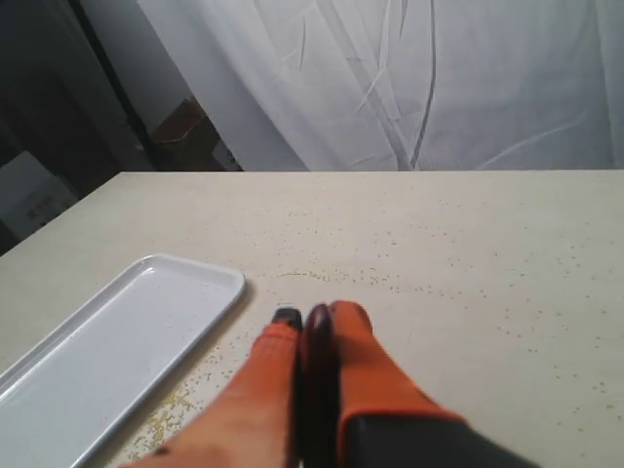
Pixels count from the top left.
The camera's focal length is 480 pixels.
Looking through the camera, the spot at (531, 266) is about 34.3 cm away.
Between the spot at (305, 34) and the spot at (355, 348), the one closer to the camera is the spot at (355, 348).
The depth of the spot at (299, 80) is 71.4 cm.
